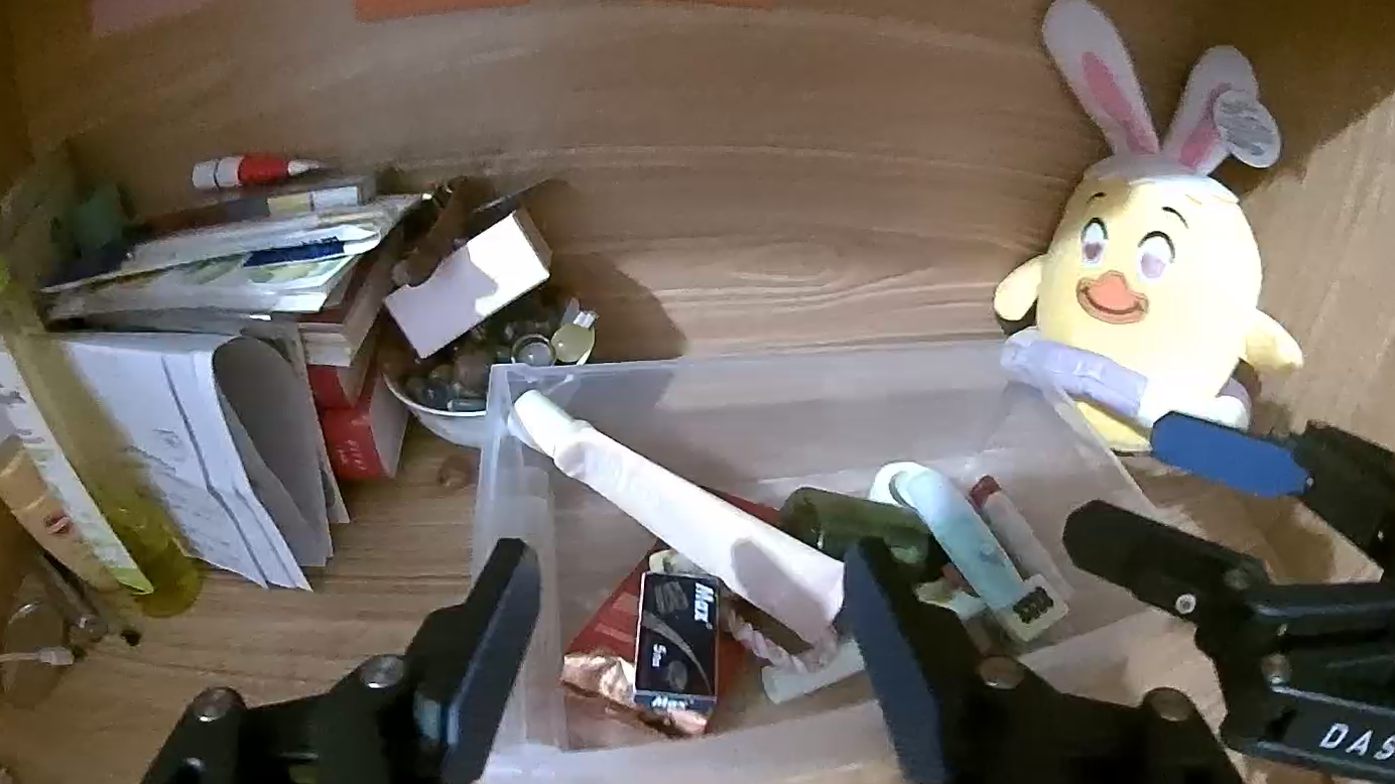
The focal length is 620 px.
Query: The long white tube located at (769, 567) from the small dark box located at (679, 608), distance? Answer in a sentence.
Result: The straight-line distance between the long white tube located at (769, 567) and the small dark box located at (679, 608) is 1.4 inches.
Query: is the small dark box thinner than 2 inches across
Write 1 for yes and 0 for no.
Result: 1
